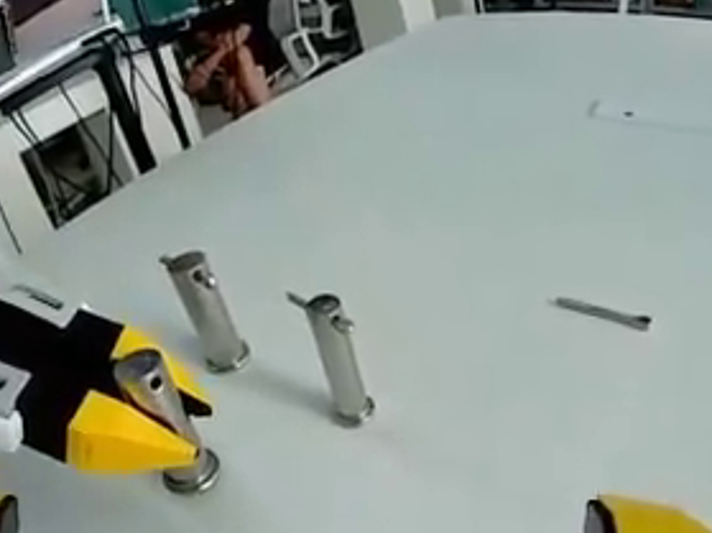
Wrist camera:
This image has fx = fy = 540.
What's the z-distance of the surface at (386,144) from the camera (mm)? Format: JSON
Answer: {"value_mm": 503}
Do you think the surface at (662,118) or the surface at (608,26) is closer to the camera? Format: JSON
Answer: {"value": "surface at (662,118)"}
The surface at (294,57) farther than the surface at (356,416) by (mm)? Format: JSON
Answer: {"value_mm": 2190}
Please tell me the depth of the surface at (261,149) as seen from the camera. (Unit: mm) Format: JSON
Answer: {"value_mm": 569}
